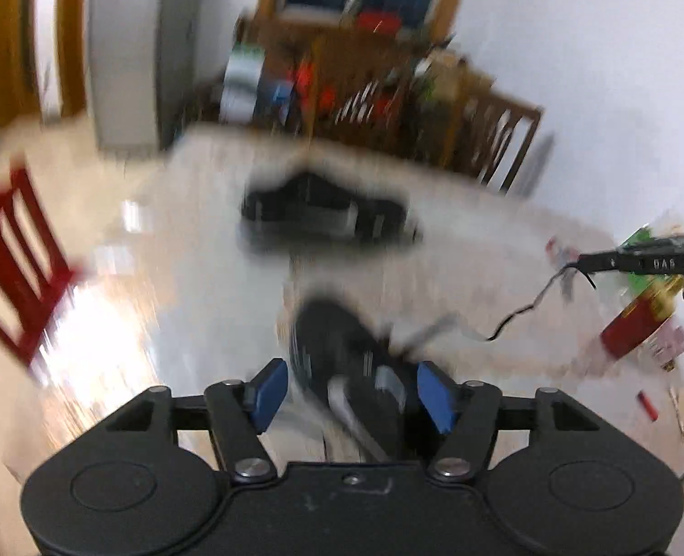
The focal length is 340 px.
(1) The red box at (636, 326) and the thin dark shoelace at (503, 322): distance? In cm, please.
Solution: 28.9 cm
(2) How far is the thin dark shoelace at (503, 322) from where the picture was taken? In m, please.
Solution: 0.527 m
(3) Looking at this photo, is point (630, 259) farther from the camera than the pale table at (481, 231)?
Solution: No
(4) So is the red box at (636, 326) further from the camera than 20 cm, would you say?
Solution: Yes
